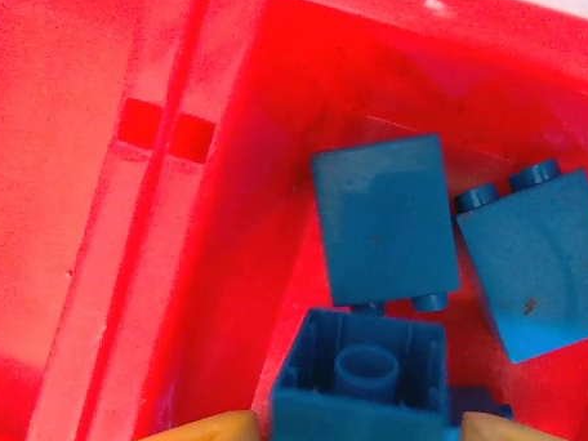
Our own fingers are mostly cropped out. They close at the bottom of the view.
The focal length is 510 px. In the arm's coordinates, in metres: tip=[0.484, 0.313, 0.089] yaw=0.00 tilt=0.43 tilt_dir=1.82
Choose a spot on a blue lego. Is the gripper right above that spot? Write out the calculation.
Blue lego: at (357, 404)
Going straight down, the gripper lands at: (359, 436)
Gap right in the image ~ 0.000 m
Gap up in the image ~ 0.008 m
Image right, in the arm's axes = (cos(yaw), sin(yaw)) = (cos(0.00), sin(0.00)) = (1.000, 0.000)
Image up, in the arm's axes = (-sin(yaw), cos(yaw)) = (0.000, 1.000)
Move = gap right * image right + gap up * image up = 0.000 * (1.000, 0.000) + 0.008 * (0.000, 1.000) = (0.000, 0.008) m
Target = tip + move = (0.484, 0.313) + (0.000, 0.008) = (0.484, 0.321) m
Length of the move = sqrt(0.000**2 + 0.008**2) = 0.008 m
Lined up (within 0.02 m)? 0.008 < 0.02, so yes
